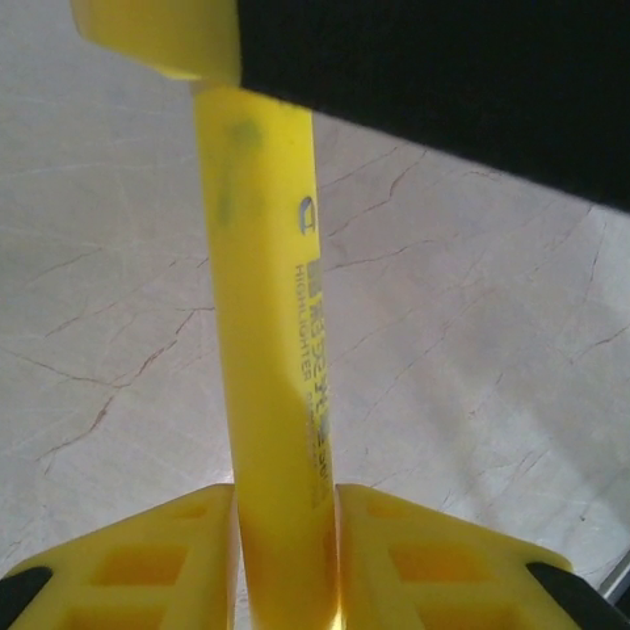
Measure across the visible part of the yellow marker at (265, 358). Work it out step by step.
True span: about 1.5 cm
Edges: (222, 361), (324, 354)
Span in pixels = sqrt((324 - 222)^2 + (361 - 354)^2) = 102 px
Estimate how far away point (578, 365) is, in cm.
25.5
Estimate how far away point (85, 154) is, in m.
0.160
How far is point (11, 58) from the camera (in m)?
0.150
